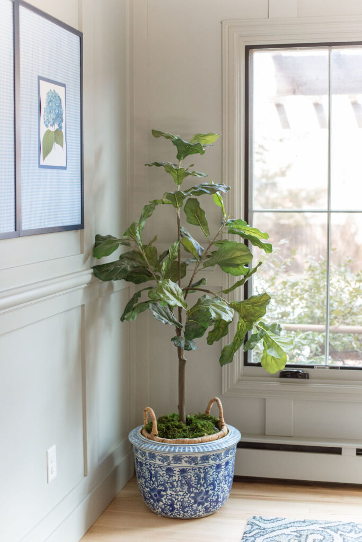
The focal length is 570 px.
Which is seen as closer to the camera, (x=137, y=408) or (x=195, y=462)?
(x=195, y=462)

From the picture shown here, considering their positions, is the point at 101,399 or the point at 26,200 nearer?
the point at 26,200

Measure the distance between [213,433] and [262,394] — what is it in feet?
1.43

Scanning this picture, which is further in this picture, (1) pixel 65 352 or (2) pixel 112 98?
(2) pixel 112 98

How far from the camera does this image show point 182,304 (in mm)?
2164

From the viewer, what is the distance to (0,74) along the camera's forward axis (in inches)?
63.1

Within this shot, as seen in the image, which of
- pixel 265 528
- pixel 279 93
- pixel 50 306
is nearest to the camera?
pixel 50 306

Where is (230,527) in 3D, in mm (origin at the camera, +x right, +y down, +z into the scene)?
(203, 1058, 2344)

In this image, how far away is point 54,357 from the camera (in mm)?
2004

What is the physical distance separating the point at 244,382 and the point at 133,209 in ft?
3.34

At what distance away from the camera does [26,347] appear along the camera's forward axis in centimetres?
180

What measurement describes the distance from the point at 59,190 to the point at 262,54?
1336mm

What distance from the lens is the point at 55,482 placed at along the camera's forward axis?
2.02 metres

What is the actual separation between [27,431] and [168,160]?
1518mm

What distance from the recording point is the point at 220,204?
2.46 metres

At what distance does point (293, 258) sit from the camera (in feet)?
9.16

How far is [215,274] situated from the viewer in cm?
279

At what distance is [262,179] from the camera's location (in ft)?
9.16

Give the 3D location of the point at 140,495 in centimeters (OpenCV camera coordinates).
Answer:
(-19, 103, 262)

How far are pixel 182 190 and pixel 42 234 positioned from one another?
1055 millimetres

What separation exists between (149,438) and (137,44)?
1.86 m

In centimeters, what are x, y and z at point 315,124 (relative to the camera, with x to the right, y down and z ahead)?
(64, -70, 272)

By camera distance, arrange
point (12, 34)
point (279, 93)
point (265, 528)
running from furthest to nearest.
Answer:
1. point (279, 93)
2. point (265, 528)
3. point (12, 34)
